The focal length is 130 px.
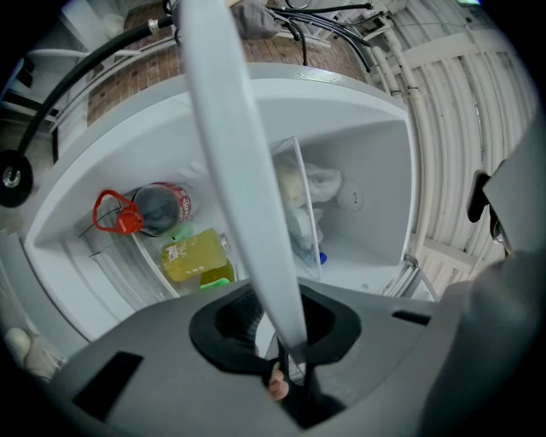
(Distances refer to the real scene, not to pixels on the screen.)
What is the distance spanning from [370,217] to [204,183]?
1.948ft

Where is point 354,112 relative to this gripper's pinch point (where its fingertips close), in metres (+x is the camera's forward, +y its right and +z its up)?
(0.034, 0.116, 0.213)

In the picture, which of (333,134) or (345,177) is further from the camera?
(345,177)

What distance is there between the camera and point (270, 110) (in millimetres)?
113

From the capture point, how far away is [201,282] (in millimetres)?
362

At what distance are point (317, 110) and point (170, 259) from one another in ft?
1.276

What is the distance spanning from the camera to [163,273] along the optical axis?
0.796 ft

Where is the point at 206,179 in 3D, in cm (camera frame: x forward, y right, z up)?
(44.7, -25.2, 14.4)

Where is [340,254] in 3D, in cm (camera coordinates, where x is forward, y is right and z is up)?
(43.8, 25.3, -13.9)

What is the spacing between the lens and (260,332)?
27.4 cm

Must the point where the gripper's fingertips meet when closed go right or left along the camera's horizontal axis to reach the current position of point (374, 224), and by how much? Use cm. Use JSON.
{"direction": "right", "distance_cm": 31.8}

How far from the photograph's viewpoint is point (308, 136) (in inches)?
10.37

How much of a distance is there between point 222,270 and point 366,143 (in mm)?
586

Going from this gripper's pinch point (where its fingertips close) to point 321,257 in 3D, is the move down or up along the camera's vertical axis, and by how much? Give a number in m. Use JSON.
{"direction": "down", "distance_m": 0.081}

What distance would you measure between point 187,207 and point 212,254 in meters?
0.129

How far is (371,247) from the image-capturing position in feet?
1.255

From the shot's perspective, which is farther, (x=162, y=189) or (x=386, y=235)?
(x=386, y=235)

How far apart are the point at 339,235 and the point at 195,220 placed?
602 millimetres

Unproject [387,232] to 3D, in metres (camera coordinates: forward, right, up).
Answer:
(0.315, 0.350, -0.046)

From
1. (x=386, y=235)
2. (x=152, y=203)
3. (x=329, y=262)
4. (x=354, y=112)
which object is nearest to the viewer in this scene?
(x=354, y=112)

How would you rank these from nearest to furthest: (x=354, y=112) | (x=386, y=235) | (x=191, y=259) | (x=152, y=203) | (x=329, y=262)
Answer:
(x=354, y=112)
(x=152, y=203)
(x=191, y=259)
(x=386, y=235)
(x=329, y=262)

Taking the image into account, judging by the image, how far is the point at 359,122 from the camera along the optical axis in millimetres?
195

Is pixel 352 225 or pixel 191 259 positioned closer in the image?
pixel 191 259

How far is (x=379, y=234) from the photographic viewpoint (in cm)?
34.4

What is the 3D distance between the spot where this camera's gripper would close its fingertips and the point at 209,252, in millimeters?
227

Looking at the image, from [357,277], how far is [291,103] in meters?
0.447

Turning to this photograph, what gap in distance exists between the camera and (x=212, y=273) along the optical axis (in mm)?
393
